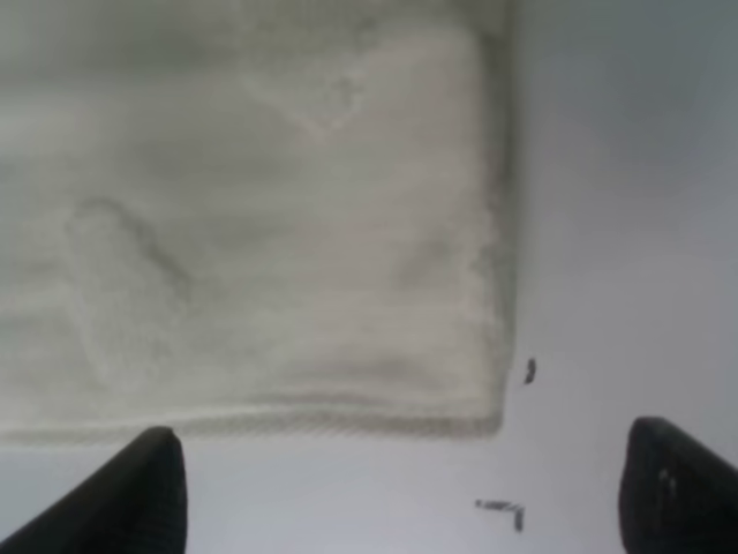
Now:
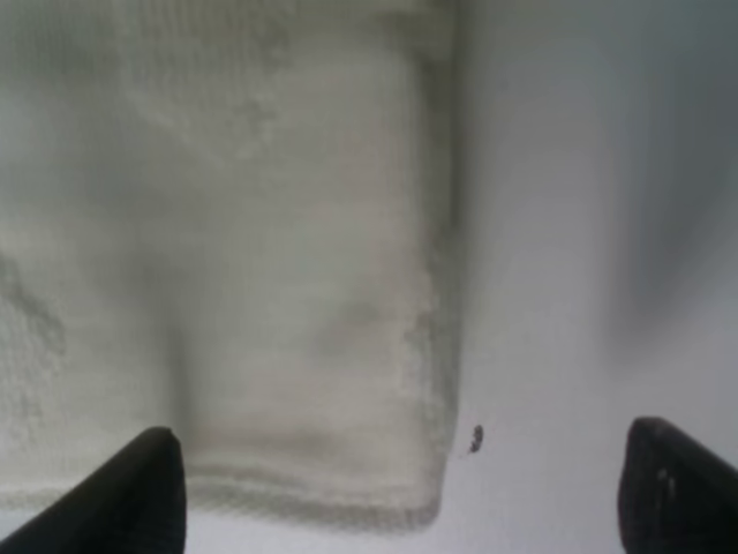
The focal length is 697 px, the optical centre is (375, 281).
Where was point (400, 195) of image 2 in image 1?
[463, 151]
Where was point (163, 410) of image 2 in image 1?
[269, 345]
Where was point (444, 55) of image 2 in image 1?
[496, 34]
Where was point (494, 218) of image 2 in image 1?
[540, 168]
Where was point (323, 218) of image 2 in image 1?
[400, 174]
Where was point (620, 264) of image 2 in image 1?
[649, 203]
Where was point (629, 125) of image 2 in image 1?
[649, 84]
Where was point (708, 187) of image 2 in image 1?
[719, 133]
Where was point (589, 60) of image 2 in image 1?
[614, 32]
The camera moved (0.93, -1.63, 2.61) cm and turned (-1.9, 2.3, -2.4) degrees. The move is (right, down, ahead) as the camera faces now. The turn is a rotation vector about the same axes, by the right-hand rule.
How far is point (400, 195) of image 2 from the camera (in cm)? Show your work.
In image 1: (463, 151)
Lens distortion: small
Corrected for the turn = (463, 151) rotated by (1.9, -2.3, 2.4) degrees = (441, 131)
Disparity in y = 131 − 195 = -64 px
Pixels from centre = 131 − 281 = -150 px
Depth = (focal length × move down − pixels from centre × move ahead) ÷ disparity = (697 × (-1.63) − (-150) × 2.61) ÷ (-64) = (-1136.11 − (-391.5)) ÷ (-64) = -744.61 ÷ (-64) = 11.6 cm
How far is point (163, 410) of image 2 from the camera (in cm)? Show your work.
In image 1: (269, 345)
Lens distortion: small
Corrected for the turn = (269, 345) rotated by (1.9, -2.3, 2.4) degrees = (238, 317)
Disparity in y = 317 − 410 = -93 px
Pixels from centre = 317 − 281 = 36 px
Depth = (focal length × move down − pixels from centre × move ahead) ÷ disparity = (697 × (-1.63) − 36 × 2.61) ÷ (-93) = (-1136.11 − 93.96) ÷ (-93) = -1230.07 ÷ (-93) = 13.2 cm
